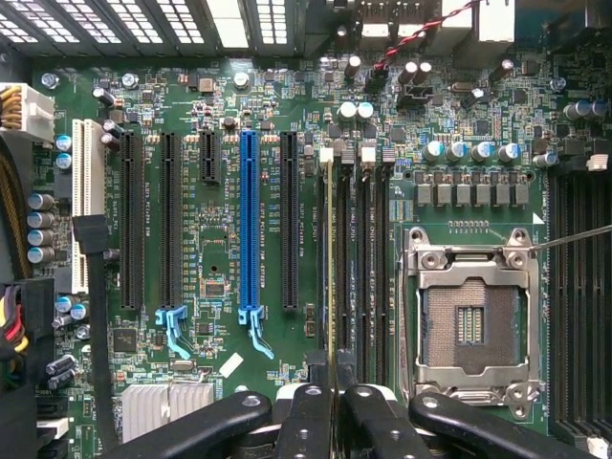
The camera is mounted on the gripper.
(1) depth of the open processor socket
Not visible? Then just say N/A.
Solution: Roughly 7.8 inches
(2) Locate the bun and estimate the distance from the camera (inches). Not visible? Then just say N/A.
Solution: N/A
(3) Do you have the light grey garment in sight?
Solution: No
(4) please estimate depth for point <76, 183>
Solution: Roughly 7.3 inches
